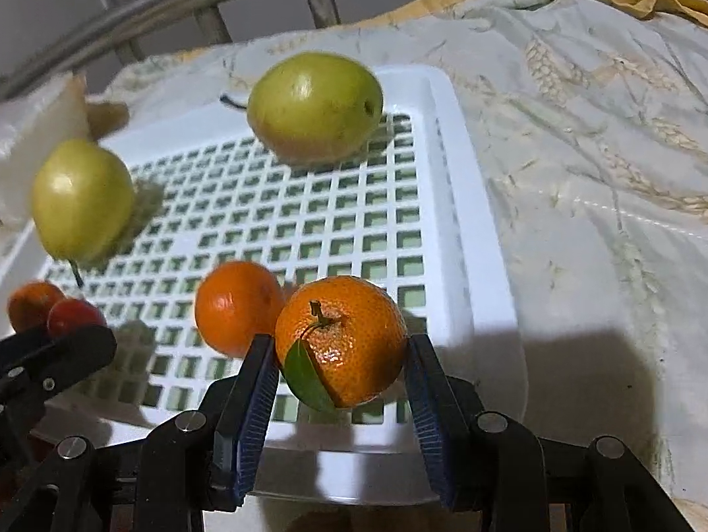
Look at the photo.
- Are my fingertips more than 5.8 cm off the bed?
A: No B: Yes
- A
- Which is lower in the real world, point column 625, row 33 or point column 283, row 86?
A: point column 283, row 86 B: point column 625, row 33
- B
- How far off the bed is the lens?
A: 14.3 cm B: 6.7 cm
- A
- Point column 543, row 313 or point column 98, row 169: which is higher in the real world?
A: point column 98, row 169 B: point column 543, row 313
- A
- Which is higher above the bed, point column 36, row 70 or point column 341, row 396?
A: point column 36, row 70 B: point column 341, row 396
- A
